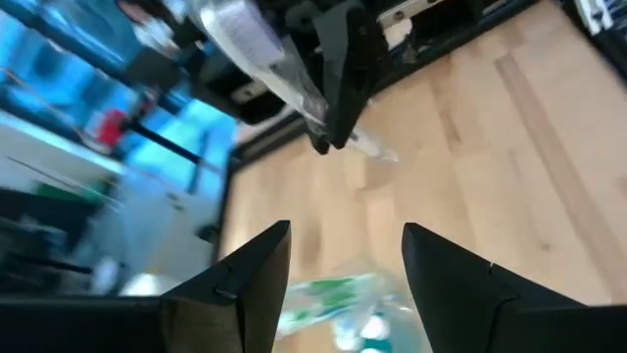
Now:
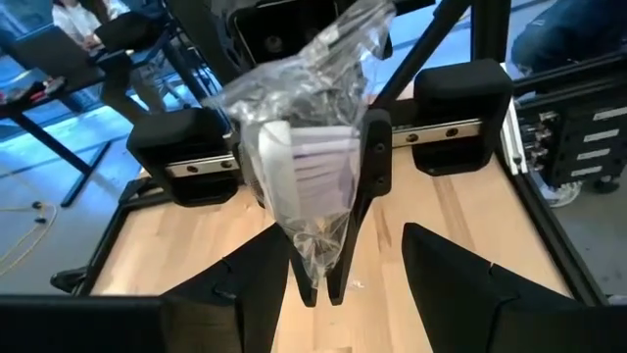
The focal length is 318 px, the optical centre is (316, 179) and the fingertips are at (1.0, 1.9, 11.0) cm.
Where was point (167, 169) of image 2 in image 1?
[232, 97]
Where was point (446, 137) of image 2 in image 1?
[429, 5]
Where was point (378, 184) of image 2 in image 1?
[379, 64]
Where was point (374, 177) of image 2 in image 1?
[375, 58]
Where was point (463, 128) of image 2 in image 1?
out of view
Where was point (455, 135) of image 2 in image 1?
[436, 1]
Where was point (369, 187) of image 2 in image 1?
[374, 67]
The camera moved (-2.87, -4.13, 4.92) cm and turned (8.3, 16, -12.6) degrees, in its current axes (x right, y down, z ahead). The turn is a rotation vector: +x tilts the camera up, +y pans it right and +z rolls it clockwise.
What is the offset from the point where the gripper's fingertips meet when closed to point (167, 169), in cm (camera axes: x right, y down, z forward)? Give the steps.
Same point in image 1: (232, 97)
Lens distortion: small
Corrected for the turn = (232, 97) rotated by (-8.3, -16, 12.6) degrees = (149, 110)
Shift in y = 110 − 169 = -59 px
Pixels from centre = 110 − 179 = -69 px
Depth = (focal length × move down − pixels from centre × move ahead) / shift = (318 × (-4.13) − (-69) × 4.92) / (-59) = (-1313.34 − (-339.48)) / (-59) = -973.86 / (-59) = 16.5 cm
Right of the camera = (x − centre x) × depth / focal length = (167 − 316) × 16.5 / 318 = -7.7 cm
Down from the camera = (y − centre y) × depth / focal length = (169 − 179) × 16.5 / 318 = -0.5 cm
From the fingertips = (right, down, depth) − fingertips = (-7.7, -0.5, 16.5) − (1.0, 1.9, 11.0) = (-8.7, -2.4, 5.5) cm
If I closed now, would that point be between the fingertips? no
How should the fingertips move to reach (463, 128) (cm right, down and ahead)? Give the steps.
Same point in image 1: out of view, so can't triangulate
Depth ≈ 16.1 cm
Right of the camera = (x − centre x) × depth / focal length = (463 − 316) × 16.1 / 318 = 7.4 cm
Down from the camera = (y − centre y) × depth / focal length = (128 − 179) × 16.1 / 318 = -2.6 cm
From the fingertips = (right, down, depth) − fingertips = (7.4, -2.6, 16.1) − (1.0, 1.9, 11.0) = (6.4, -4.5, 5.1) cm
If I closed now, would that point be between the fingertips? no
